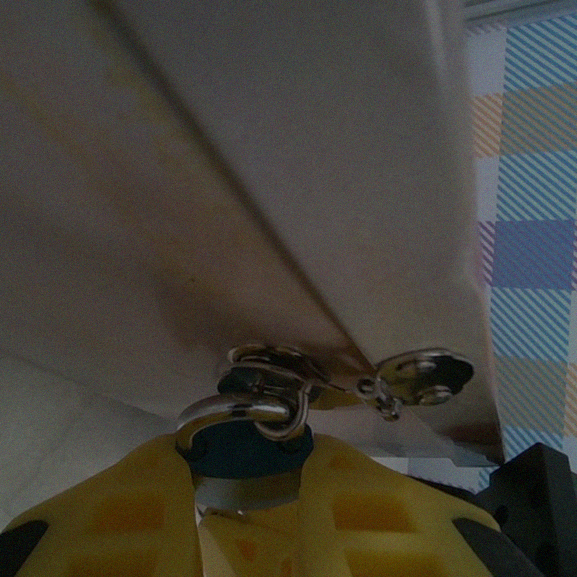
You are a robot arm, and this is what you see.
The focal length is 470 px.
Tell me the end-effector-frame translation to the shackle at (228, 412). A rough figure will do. To get to the shackle at (228, 412): 0 cm left, 2 cm up and 1 cm back.
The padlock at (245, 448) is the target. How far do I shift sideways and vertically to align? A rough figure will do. Go 0 cm left and 1 cm up.
